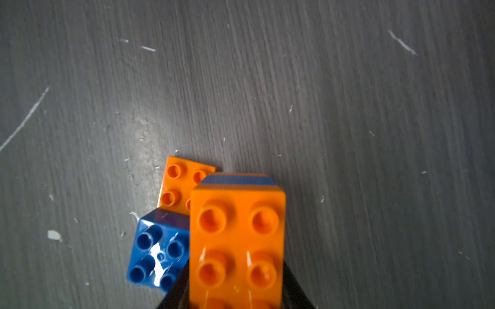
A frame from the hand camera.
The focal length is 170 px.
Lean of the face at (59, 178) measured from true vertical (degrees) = 90
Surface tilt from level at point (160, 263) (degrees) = 5
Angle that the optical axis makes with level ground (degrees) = 89
